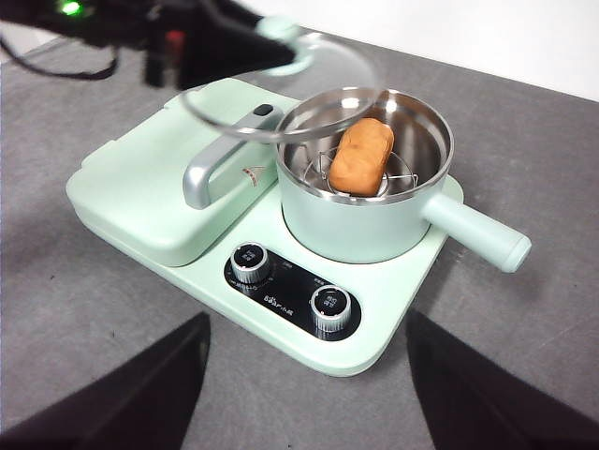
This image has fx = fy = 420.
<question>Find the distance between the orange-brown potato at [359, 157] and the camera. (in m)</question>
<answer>0.363</answer>
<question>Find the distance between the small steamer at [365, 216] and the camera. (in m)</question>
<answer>0.337</answer>
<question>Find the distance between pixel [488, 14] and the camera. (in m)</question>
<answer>0.645</answer>
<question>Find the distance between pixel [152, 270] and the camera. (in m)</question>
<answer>0.417</answer>
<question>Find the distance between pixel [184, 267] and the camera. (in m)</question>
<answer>0.390</answer>
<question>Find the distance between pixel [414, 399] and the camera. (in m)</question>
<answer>0.361</answer>
